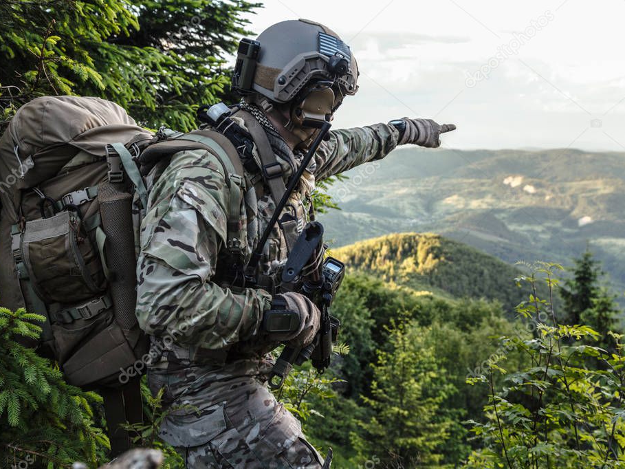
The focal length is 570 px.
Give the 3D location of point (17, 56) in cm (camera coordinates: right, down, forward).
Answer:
(-239, -145, 453)

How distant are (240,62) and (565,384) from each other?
3028 millimetres

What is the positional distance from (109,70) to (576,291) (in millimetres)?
35301

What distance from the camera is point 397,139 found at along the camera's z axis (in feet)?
13.8

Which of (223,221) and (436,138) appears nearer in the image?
(223,221)

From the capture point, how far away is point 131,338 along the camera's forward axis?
278 cm

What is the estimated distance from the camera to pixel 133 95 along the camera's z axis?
6008 mm

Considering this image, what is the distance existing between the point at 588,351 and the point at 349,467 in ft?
58.3

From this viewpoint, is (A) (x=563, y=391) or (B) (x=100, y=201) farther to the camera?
(A) (x=563, y=391)

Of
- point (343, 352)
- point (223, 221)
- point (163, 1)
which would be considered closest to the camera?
point (223, 221)

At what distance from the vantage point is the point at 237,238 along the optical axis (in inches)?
102

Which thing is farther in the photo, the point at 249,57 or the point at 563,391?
the point at 563,391

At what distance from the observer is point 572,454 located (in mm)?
3716

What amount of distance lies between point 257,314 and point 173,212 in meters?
0.58

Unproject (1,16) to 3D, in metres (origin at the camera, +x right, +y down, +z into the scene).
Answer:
(-2.14, -1.50, 3.84)

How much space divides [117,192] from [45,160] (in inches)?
16.1

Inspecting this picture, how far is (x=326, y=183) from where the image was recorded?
9055mm

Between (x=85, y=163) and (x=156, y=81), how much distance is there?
3950 millimetres

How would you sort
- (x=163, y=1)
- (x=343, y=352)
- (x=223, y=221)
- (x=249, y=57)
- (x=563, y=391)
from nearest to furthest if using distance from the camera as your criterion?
(x=223, y=221) → (x=249, y=57) → (x=563, y=391) → (x=343, y=352) → (x=163, y=1)

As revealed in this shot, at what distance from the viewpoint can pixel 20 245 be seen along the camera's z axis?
8.90 feet

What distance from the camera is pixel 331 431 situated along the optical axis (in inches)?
1193

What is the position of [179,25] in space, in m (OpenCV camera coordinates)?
(-1.95, -3.05, 8.20)

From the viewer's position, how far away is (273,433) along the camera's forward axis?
2.66 meters
